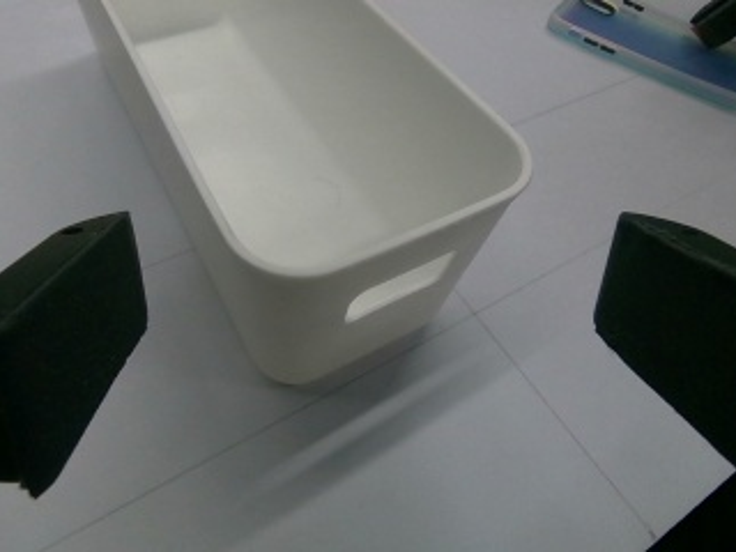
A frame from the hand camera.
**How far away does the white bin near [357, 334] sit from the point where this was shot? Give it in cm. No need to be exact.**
roughly 18 centimetres

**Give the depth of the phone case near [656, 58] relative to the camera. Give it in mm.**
roughly 375 millimetres

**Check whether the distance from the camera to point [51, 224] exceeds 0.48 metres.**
no

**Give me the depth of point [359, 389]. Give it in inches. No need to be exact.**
roughly 8 inches

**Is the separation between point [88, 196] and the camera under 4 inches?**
no

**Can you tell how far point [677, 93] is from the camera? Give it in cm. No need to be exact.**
roughly 36 centimetres

